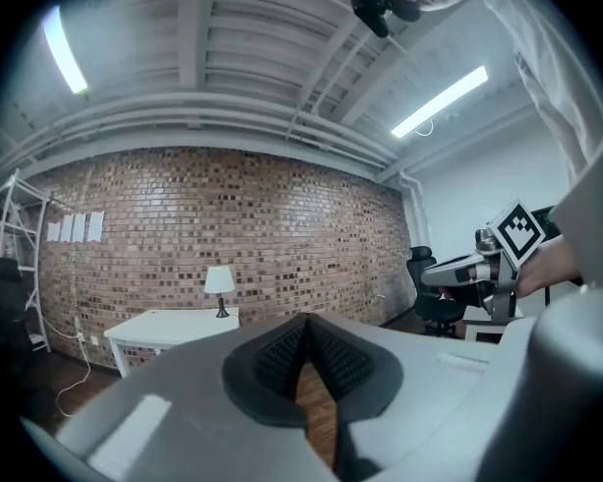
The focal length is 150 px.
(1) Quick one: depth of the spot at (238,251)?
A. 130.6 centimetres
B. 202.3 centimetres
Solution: A
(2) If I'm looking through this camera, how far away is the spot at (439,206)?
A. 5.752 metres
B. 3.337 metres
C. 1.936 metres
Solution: C
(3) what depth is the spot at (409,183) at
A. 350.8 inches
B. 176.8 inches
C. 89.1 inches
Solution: C
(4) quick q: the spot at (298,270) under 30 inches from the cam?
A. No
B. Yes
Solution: A
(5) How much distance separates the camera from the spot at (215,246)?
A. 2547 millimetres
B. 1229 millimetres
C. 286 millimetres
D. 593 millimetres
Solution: B
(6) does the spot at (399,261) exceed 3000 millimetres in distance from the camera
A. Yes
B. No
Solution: B
